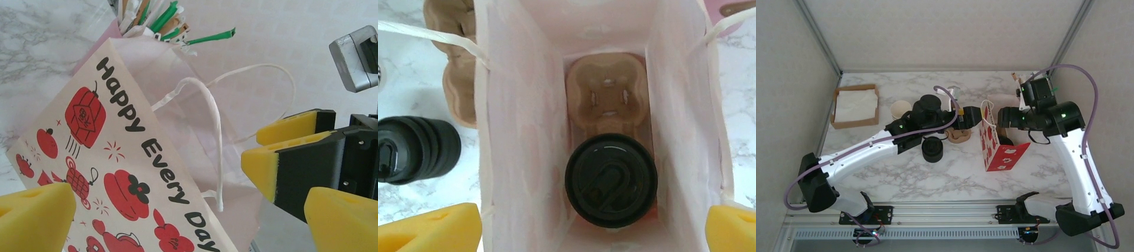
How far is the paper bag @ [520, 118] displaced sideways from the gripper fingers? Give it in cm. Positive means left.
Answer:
+5.1
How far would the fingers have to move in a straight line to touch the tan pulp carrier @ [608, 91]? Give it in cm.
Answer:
30.4
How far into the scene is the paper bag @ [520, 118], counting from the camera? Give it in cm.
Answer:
18.7
